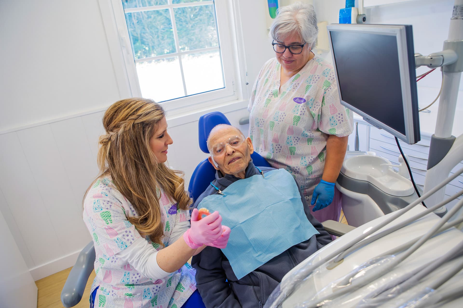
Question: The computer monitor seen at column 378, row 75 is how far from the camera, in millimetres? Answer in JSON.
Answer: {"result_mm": 984}

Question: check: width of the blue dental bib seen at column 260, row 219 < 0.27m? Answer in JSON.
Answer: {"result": false}

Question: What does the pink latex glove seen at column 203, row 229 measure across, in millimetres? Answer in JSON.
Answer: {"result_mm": 111}

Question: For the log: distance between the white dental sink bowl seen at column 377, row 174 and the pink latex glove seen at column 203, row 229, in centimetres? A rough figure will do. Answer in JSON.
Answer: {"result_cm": 89}

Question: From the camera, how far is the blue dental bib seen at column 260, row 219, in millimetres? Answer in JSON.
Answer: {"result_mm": 1386}

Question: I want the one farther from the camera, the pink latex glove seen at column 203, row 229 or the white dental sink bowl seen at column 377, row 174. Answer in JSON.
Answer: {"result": "white dental sink bowl"}

